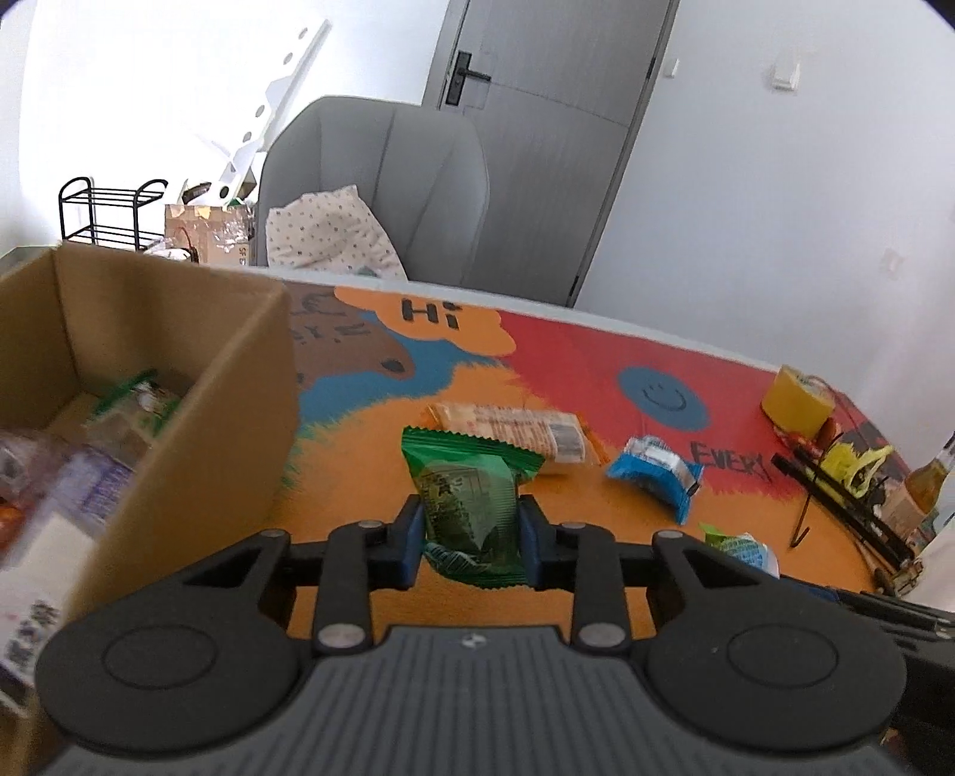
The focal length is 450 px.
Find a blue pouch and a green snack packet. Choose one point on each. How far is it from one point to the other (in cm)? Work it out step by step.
Blue pouch: at (654, 475), depth ≈ 25.2 cm
Green snack packet: at (469, 508), depth ≈ 13.7 cm
Difference across the image ≈ 11.2 cm
Depth difference = 25.2 - 13.7 = 11.5 cm
Total distance = sqrt(difference across the image^2 + depth difference^2) = sqrt(11.2^2 + 11.5^2) = 16.1 cm
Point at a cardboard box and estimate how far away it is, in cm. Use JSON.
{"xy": [197, 430], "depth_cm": 10.7}
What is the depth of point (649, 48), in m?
1.30
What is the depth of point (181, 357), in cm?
18.1
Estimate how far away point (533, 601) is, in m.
0.19
